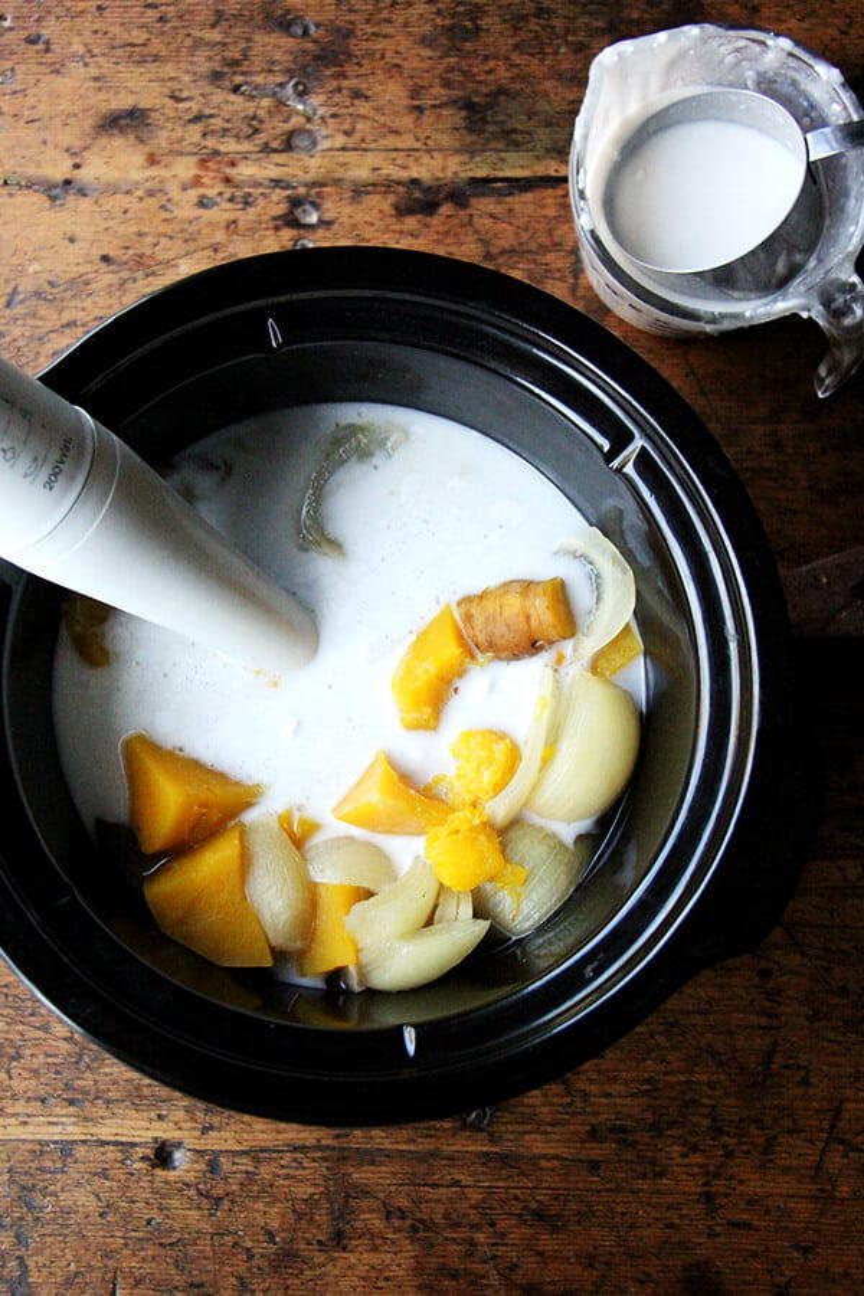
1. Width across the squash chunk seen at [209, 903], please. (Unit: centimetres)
4.5 cm.
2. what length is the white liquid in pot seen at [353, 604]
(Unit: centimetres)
20.4 cm.
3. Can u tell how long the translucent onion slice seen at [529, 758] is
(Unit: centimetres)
5.8 cm.
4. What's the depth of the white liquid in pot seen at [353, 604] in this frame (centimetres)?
66.9 cm.
